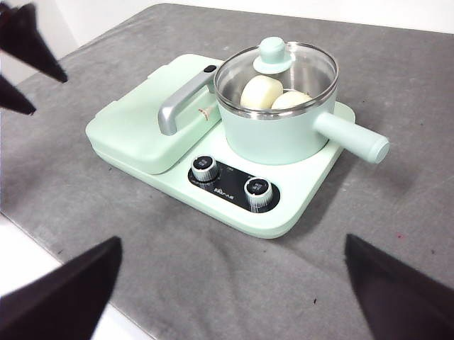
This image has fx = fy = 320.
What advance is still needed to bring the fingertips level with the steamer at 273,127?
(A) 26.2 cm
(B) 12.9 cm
A
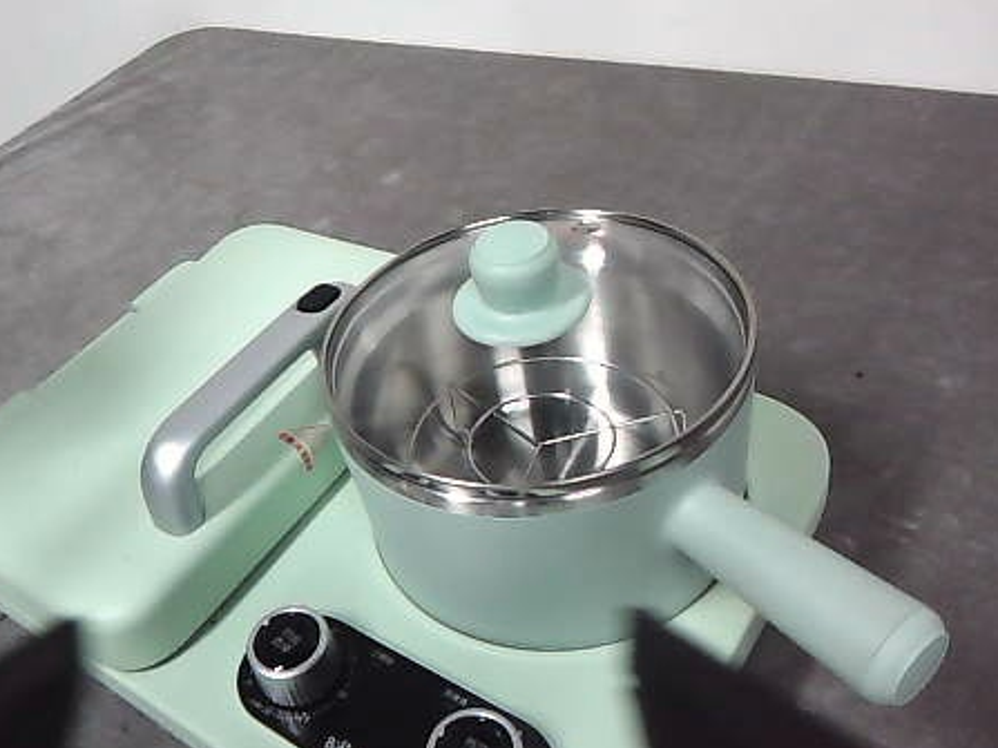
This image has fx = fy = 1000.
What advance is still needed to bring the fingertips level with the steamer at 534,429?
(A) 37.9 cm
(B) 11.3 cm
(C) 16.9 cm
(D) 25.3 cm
D
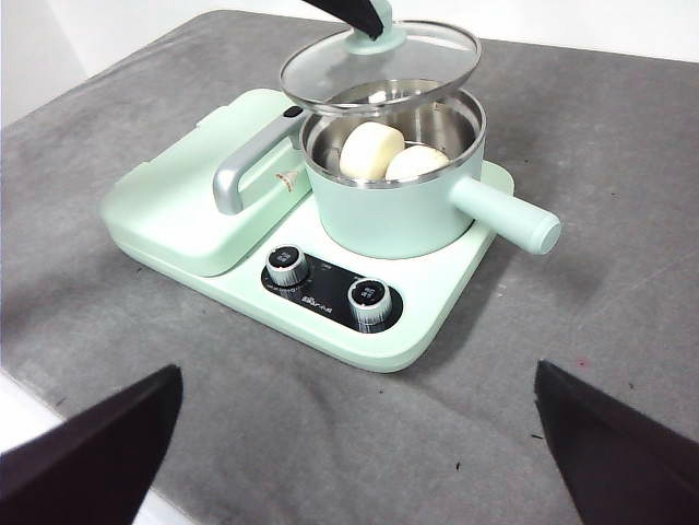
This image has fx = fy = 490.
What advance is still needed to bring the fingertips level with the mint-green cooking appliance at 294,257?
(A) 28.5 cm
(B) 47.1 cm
A
